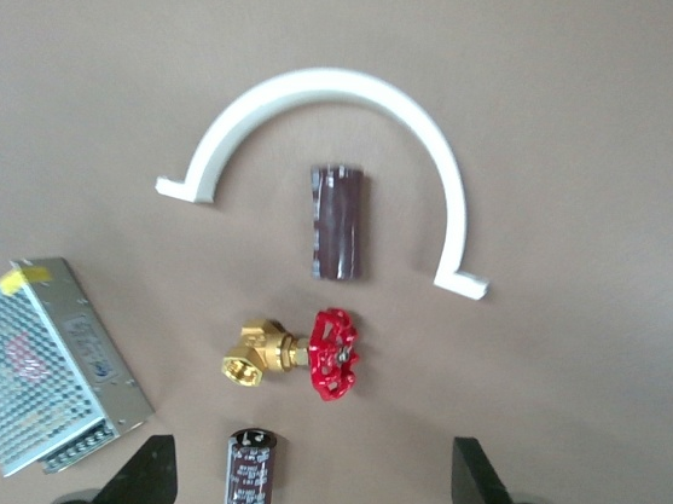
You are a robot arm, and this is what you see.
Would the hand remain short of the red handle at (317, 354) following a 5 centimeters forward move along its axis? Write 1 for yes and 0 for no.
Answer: 1
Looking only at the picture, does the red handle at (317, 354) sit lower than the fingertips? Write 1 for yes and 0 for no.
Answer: 0
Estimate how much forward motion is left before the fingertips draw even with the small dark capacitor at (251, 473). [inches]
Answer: 4.7 inches
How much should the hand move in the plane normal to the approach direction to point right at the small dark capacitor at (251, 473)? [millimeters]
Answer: left 46 millimeters and down 64 millimeters
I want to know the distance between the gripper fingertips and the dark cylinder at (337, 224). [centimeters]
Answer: 13.2 centimeters
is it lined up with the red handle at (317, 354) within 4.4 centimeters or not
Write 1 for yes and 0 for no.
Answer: 1
